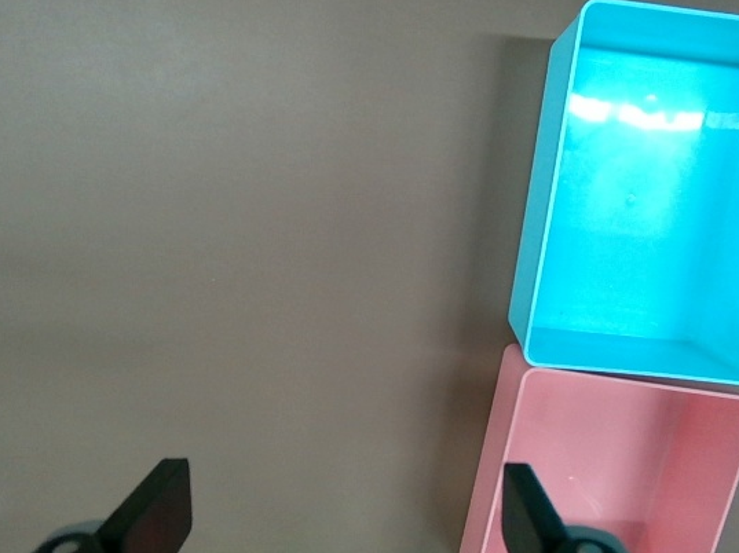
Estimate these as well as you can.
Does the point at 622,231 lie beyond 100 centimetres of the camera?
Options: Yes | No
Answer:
No
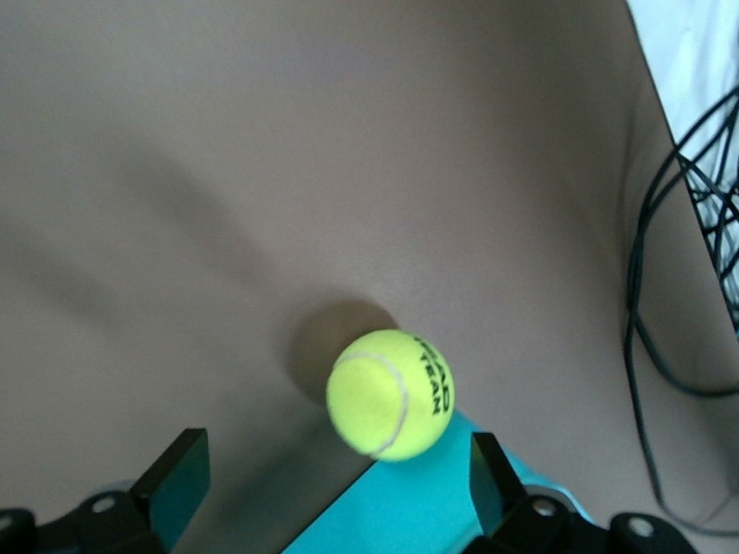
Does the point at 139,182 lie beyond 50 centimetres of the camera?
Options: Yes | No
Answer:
No
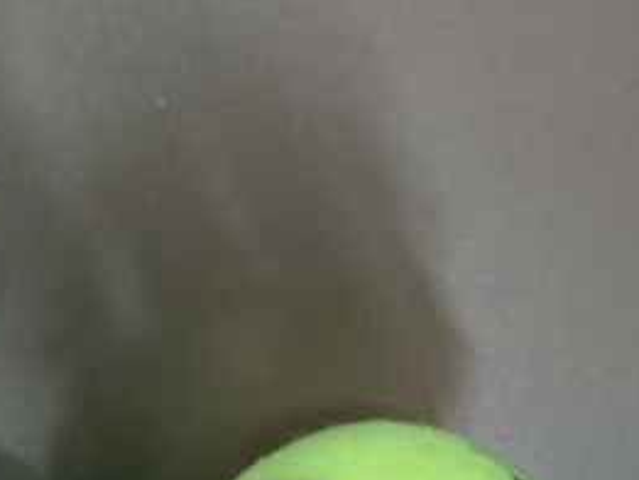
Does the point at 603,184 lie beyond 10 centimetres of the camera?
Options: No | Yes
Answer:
Yes
